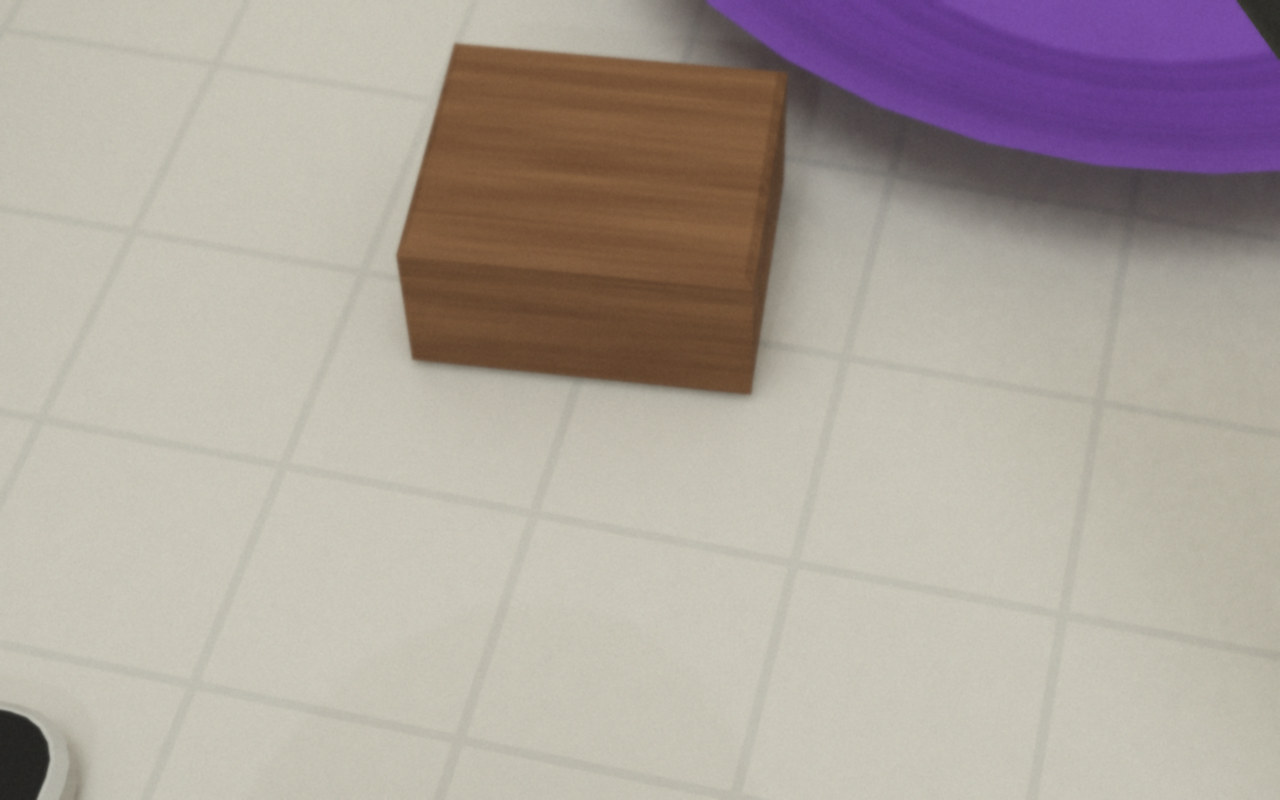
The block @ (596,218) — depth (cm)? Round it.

about 34 centimetres

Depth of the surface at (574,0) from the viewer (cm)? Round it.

about 40 centimetres

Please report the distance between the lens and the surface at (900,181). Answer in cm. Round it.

about 37 centimetres

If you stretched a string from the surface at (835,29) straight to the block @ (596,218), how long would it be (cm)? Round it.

about 6 centimetres

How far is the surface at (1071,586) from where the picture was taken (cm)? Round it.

about 33 centimetres

